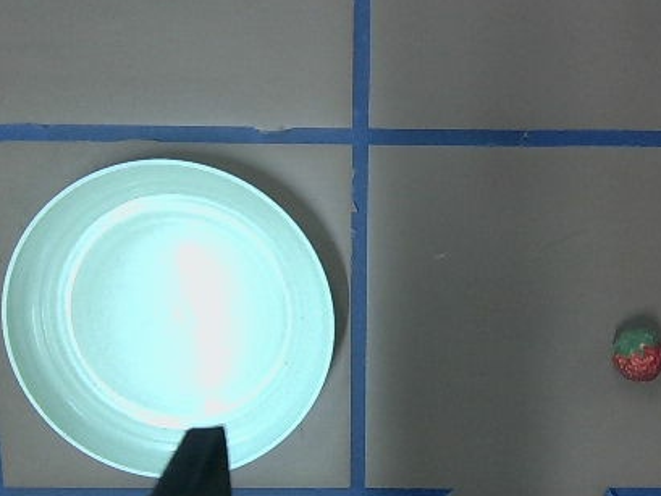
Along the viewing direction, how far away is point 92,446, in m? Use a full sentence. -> The distance between the lens and point 92,446 is 0.491 metres.
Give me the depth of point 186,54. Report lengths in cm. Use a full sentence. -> Relative to the camera, point 186,54 sits at a depth of 45.8 centimetres.
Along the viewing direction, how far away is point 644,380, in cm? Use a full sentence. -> The camera is separated from point 644,380 by 45.3 centimetres.
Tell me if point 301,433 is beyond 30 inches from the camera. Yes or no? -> No.
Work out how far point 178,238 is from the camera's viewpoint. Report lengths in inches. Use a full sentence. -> The camera sees point 178,238 at a depth of 18.7 inches.
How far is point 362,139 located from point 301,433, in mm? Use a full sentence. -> The distance of point 362,139 from point 301,433 is about 196 millimetres.
